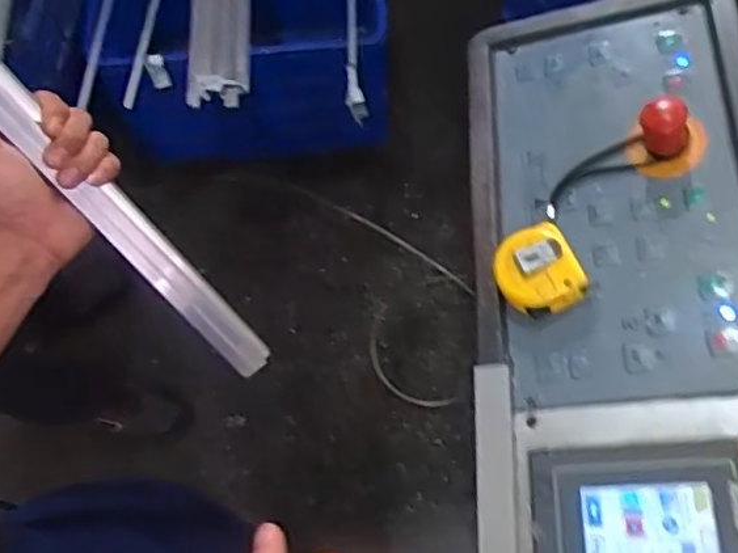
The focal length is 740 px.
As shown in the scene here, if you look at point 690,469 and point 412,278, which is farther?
point 412,278

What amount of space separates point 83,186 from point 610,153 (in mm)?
424

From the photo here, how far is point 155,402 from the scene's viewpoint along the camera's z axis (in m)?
1.503

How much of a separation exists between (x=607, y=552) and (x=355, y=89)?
1.049 m

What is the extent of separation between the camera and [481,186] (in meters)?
0.667

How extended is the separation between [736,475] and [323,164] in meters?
1.336

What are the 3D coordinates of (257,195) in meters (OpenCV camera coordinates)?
(-0.249, -0.180, 1.673)

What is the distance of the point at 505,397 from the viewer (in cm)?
57.8

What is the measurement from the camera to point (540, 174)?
2.141 feet

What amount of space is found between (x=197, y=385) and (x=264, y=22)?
910 mm

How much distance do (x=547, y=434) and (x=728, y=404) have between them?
5.19 inches

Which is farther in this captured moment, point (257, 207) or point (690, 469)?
point (257, 207)

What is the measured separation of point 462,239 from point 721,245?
1036 millimetres

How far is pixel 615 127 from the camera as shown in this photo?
64.0 centimetres

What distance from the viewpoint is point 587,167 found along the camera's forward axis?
2.088 feet

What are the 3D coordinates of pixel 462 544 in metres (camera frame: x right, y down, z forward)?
(0.177, 0.510, 1.404)

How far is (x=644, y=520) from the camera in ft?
1.661

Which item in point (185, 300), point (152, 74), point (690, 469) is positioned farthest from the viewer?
point (152, 74)

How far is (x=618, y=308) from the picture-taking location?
0.581m

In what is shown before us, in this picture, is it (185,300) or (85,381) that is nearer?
(185,300)

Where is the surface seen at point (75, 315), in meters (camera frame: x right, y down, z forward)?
(-0.570, 0.075, 1.469)

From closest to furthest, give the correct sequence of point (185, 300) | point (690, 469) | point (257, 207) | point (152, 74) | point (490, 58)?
point (690, 469)
point (185, 300)
point (490, 58)
point (152, 74)
point (257, 207)

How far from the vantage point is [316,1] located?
1736 mm
